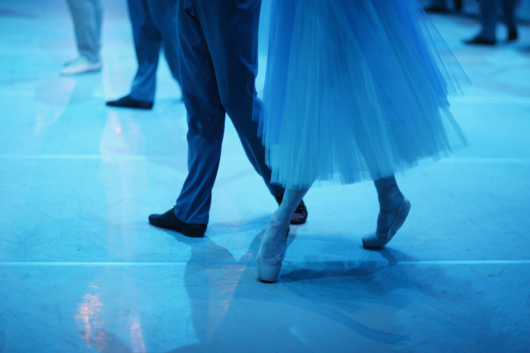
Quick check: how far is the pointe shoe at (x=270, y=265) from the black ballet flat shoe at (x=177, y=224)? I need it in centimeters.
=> About 41.2 cm.
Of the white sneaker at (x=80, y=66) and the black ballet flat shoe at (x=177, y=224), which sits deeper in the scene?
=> The white sneaker.
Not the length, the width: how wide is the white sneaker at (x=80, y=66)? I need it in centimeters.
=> About 9.7 cm.
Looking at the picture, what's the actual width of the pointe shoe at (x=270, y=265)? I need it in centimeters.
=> About 8.0 cm.
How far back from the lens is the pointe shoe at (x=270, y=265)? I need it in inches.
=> About 86.8 in.
